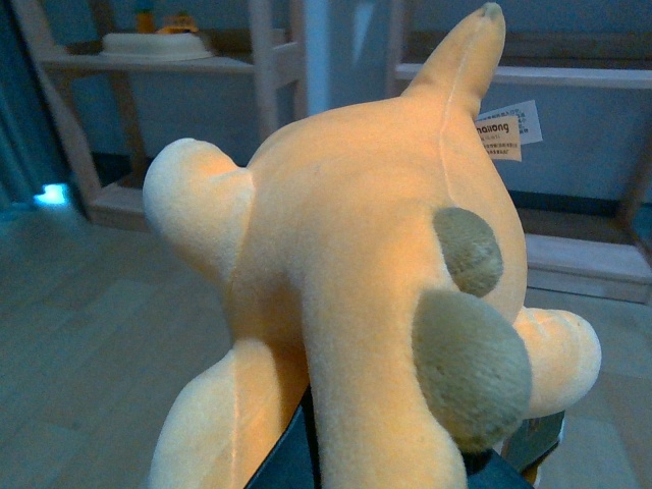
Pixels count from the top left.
**At what distance from the camera does the spot at (x=634, y=241) appear, in m? Leave out the unit.**
1.059

**What's the camera depth reading for the spot at (x=162, y=340), in m? Leave out the unit.**
0.870

**What's the z-distance of the orange-yellow plush animal @ (x=346, y=275) from the camera, in m? Leave out the unit.**
0.070

**What's the distance between the spot at (x=634, y=241) and the orange-yellow plush animal @ (x=346, y=275), in m? Leave out the unit.**
1.279

**How far is the spot at (x=366, y=360) from me, looking through this camera, in m? Leave out the unit.**
0.062

**I'd like to know how much farther the spot at (x=53, y=385) is than the spot at (x=248, y=373) from where the camera is. Report lengths in m. Leave out the unit.**
0.668

